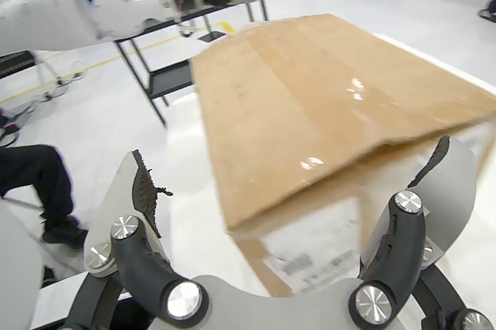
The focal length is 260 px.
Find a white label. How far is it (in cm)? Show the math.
Pixel: (314, 252)
Endpoints: (264, 263), (358, 235)
Size in pixels = √((358 − 264)² + (263 − 235)²) = 98 px
Real size ≈ 8.6 cm
Distance from the camera = focal length × real size / size in pixels = 260 × 8.6 / 98 = 22.8 cm
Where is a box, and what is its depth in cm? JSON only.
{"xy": [321, 117], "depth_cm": 21.5}
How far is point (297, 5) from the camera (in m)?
3.12
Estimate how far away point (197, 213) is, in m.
0.36
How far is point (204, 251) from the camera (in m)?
0.32
